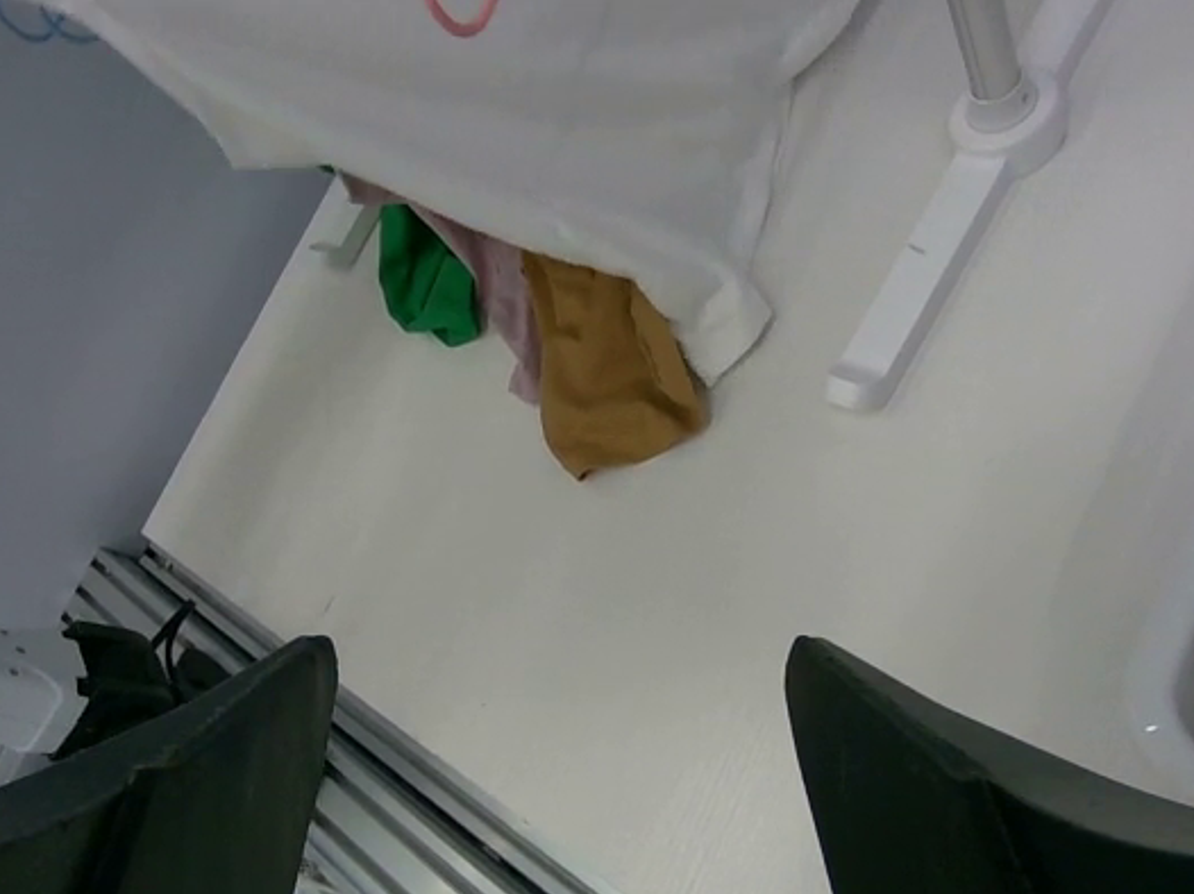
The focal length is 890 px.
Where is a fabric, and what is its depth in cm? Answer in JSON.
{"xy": [427, 284], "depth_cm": 69.1}
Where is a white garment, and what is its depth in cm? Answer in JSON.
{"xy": [602, 130], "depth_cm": 47.9}
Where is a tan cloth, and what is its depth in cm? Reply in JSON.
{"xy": [623, 398], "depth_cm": 56.3}
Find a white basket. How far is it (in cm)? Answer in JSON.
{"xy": [1179, 681], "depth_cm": 29.4}
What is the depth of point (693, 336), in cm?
53.7
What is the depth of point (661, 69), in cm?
49.1
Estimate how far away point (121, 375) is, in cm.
81.9
